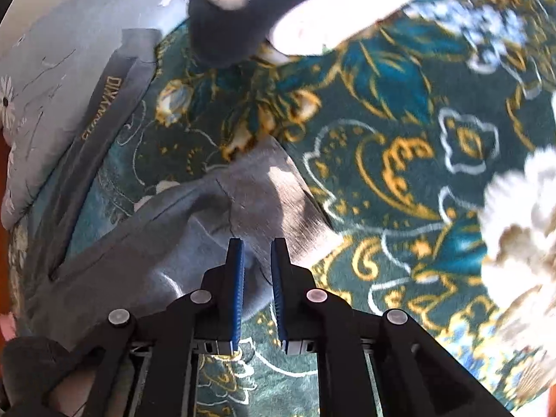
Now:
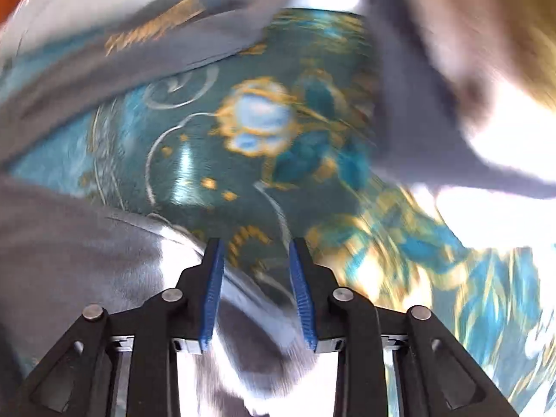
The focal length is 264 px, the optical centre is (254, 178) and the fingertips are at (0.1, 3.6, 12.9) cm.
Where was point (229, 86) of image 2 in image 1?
[155, 101]
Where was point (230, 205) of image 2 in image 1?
[178, 150]
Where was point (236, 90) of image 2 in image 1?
[159, 100]
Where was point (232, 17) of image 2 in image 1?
[135, 67]
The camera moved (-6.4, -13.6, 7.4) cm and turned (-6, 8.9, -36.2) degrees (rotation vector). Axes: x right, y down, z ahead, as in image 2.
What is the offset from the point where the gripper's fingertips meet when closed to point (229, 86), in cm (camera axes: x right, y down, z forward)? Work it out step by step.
In image 1: (155, 101)
Lens distortion: too large to triangulate
Depth: about 23.8 cm
Right of the camera: about -2.3 cm
Down from the camera: about -8.7 cm
Offset = (right, down, depth) - fingertips = (-2.3, -8.7, 23.8) - (0.1, 3.6, 12.9) = (-2.4, -12.3, 10.9) cm
Would closing now pinch that exact spot? no
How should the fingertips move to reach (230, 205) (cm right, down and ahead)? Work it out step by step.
In image 1: (178, 150)
Lens distortion: small
With the camera's turn undone = (178, 150) rotated by (6, -8.9, 36.2) degrees = (175, 65)
Disparity in y = 65 - 205 = -140 px
Pixels from centre = 65 - 178 = -113 px
Depth = (focal length * move down - pixels from centre * move ahead) / disparity = (264 * (-13.6) - (-113) * 7.4) / (-140) = (-3590.4 - (-836.2)) / (-140) = -2754.2 / (-140) = 19.7 cm
Right of the camera = (x - centre x) * depth / focal length = (230 - 254) * 19.7 / 264 = -1.8 cm
Down from the camera = (y - centre y) * depth / focal length = (205 - 178) * 19.7 / 264 = 2.0 cm
Offset = (right, down, depth) - fingertips = (-1.8, 2.0, 19.7) - (0.1, 3.6, 12.9) = (-1.9, -1.6, 6.8) cm
Would closing now pinch that exact spot? no
